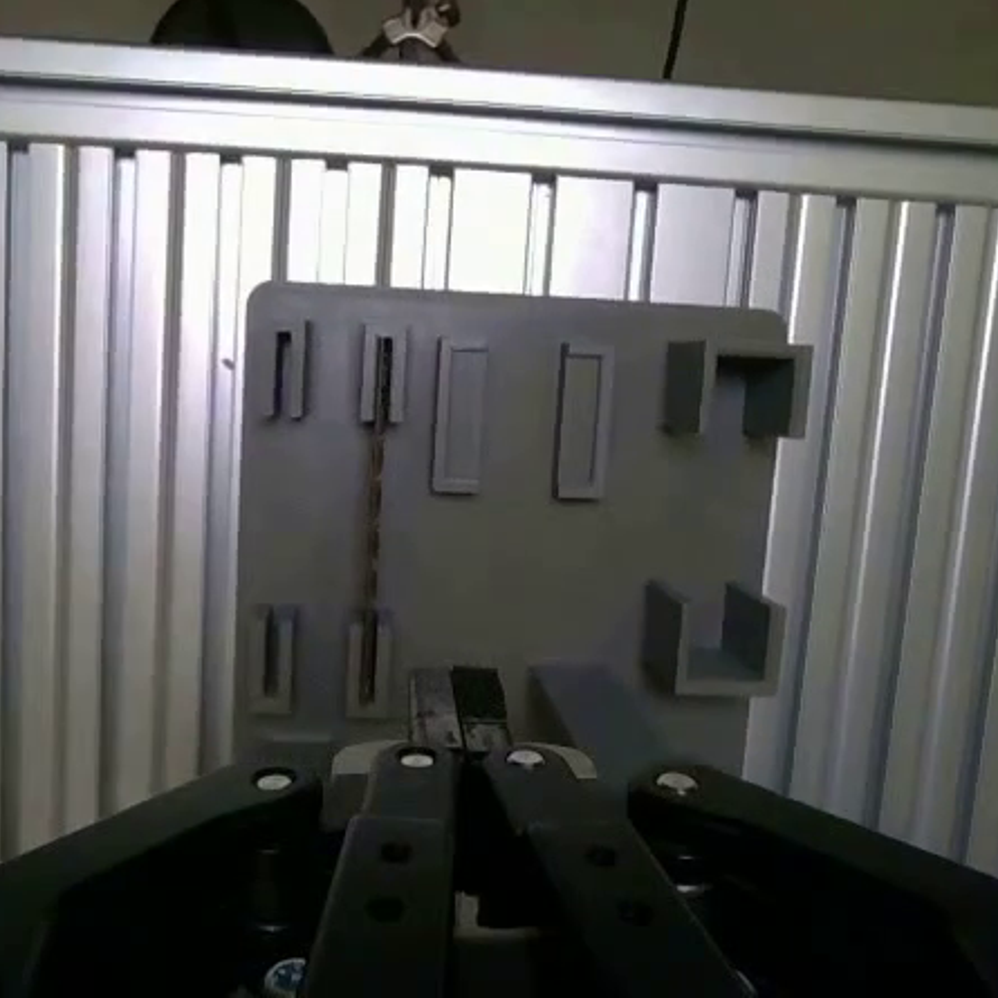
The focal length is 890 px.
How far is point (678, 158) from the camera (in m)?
0.338
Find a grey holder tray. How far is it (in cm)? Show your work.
Position in the image: (577, 476)
Edge pixels: (241, 514), (765, 539)
Size in the image = sqrt((765 - 241)^2 + (539 - 514)^2) = 525 px
Physical size: about 20.6 cm
Distance = focal length * physical size / size in the image = 890 * 20.6 / 525 = 34.9 cm
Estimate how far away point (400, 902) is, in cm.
8.3
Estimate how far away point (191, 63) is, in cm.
32.6
